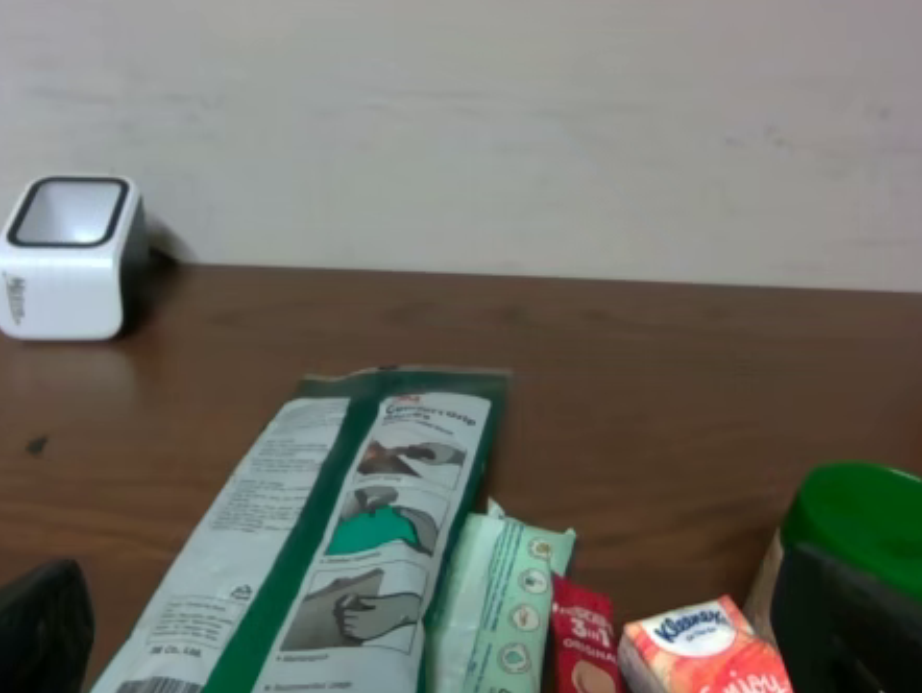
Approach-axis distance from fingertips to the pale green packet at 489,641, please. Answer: approx. 12.3 centimetres
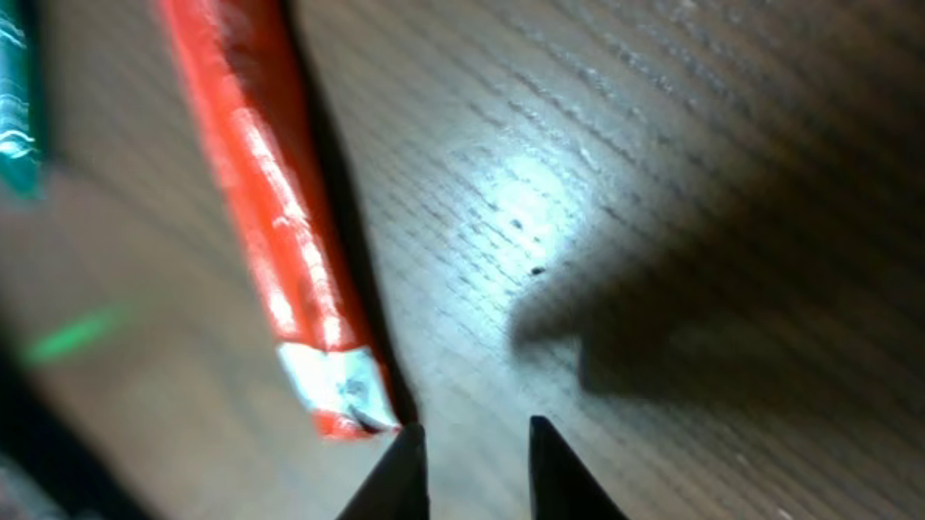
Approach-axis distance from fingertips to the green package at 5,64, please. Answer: approx. 7.5 centimetres
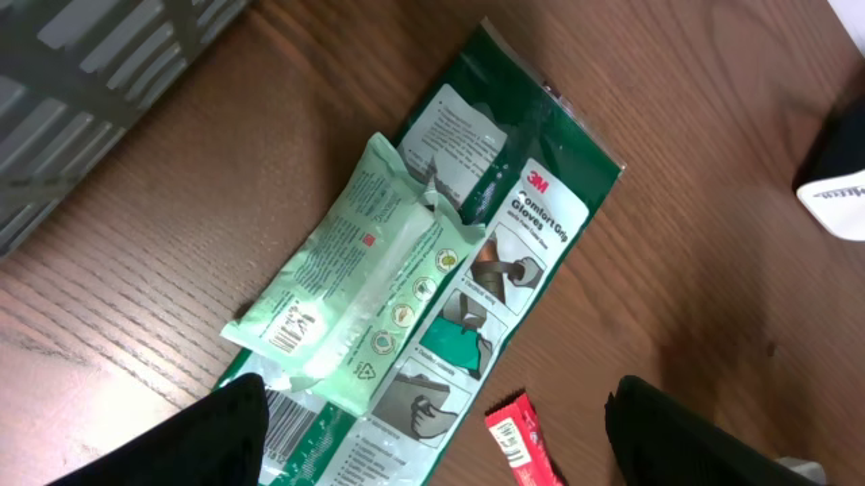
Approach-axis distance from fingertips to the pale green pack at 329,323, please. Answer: approx. 10.7 centimetres
